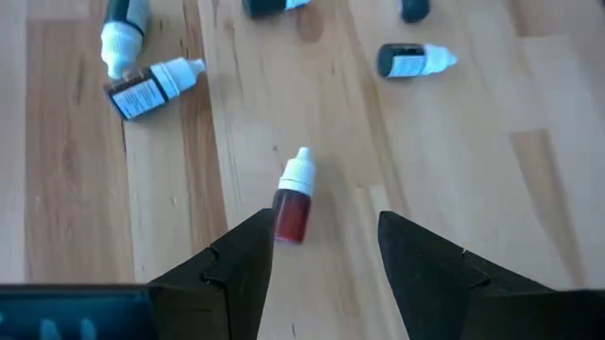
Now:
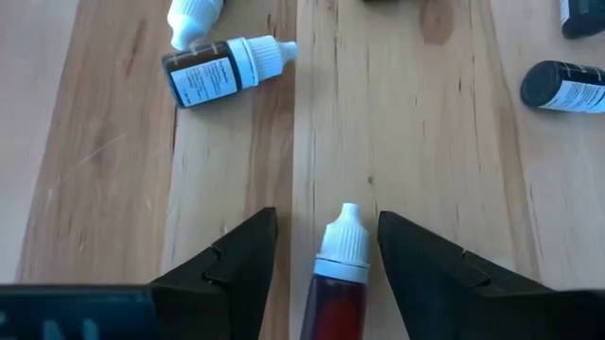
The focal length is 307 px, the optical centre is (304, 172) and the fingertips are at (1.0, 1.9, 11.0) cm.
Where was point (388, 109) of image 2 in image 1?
[281, 95]
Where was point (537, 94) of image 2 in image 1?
[384, 68]
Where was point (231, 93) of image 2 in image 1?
[160, 103]
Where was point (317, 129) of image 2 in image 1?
[230, 119]
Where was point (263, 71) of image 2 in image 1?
[181, 84]
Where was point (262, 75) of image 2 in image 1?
[180, 87]
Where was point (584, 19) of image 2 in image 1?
[412, 9]
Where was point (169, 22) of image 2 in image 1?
[103, 59]
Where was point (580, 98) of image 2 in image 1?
[410, 67]
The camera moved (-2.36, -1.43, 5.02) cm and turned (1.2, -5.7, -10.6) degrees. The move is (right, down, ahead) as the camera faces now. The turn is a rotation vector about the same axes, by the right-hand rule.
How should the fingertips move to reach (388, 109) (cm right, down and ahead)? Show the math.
Match in image 1: (281, 95)
Lens distortion: small
With the camera's turn undone = (281, 95) rotated by (-1.2, 5.7, 10.6) degrees = (325, 102)
Disparity in x = 325 − 388 = -63 px
Pixels from centre = 325 − 304 = 21 px
Depth = (focal length × move right − pixels from centre × move ahead) ÷ disparity = (307 × (-2.36) − 21 × 5.02) ÷ (-63) = (-724.52 − 105.42) ÷ (-63) = -829.94 ÷ (-63) = 13.2 cm
Right of the camera = (x − centre x) × depth ÷ focal length = (388 − 304) × 13.2 ÷ 307 = 3.6 cm
Down from the camera = (y − centre y) × depth ÷ focal length = (109 − 172) × 13.2 ÷ 307 = -2.7 cm
From the fingertips = (right, down, depth) − fingertips = (3.6, -2.7, 13.2) − (1.0, 1.9, 11.0) = (2.6, -4.6, 2.2) cm
Would closing now pinch that exact spot? no
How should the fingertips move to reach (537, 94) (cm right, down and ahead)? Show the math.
Match in image 1: (384, 68)
Lens distortion: small
With the camera's turn undone = (384, 68) rotated by (-1.2, 5.7, 10.6) degrees = (435, 91)
Disparity in x = 435 − 537 = -102 px
Pixels from centre = 435 − 304 = 131 px
Depth = (focal length × move right − pixels from centre × move ahead) ÷ disparity = (307 × (-2.36) − 131 × 5.02) ÷ (-102) = (-724.52 − 657.62) ÷ (-102) = -1382.14 ÷ (-102) = 13.6 cm
Right of the camera ≈ 10.5 cm
Down from the camera ≈ -3.5 cm
From the fingertips = (right, down, depth) − fingertips = (10.5, -3.5, 13.6) − (1.0, 1.9, 11.0) = (9.5, -5.4, 2.6) cm
Would closing now pinch that exact spot? no
